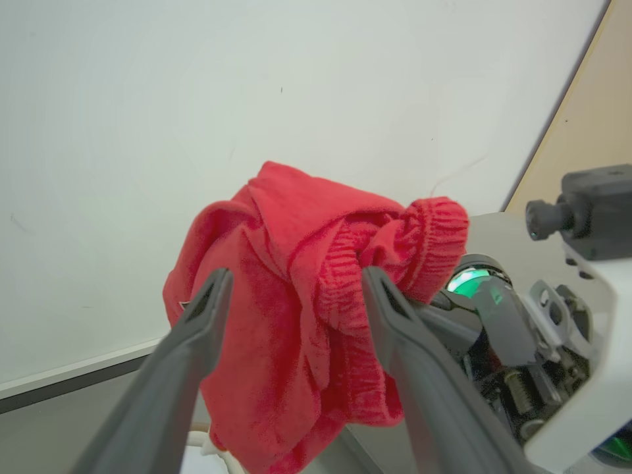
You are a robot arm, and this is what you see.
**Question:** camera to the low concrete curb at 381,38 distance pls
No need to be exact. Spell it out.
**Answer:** Low concrete curb not visible

**Question:** Point to the garment.
**Answer:** 289,263

